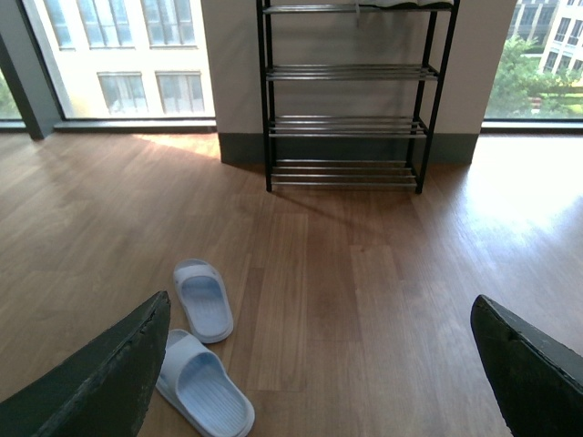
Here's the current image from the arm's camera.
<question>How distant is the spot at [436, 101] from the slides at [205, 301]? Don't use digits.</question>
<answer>Ninety centimetres.</answer>
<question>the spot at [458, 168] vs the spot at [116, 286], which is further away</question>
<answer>The spot at [458, 168].</answer>
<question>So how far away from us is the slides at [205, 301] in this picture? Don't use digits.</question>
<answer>Seventy-six centimetres.</answer>
